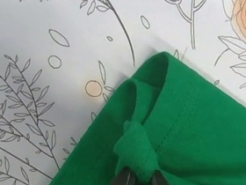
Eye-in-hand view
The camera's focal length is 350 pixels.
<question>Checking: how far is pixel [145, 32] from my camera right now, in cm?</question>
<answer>I'd say 17.7 cm.</answer>
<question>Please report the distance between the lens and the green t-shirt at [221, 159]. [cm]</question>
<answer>I'd estimate 18.5 cm.</answer>
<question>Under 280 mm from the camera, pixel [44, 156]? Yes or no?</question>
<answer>yes</answer>
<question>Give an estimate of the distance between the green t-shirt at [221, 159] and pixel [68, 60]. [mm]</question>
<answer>Roughly 97 mm.</answer>
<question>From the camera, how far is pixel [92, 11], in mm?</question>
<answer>Depth: 172 mm.</answer>
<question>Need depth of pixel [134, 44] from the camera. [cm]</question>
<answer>17.6 cm.</answer>
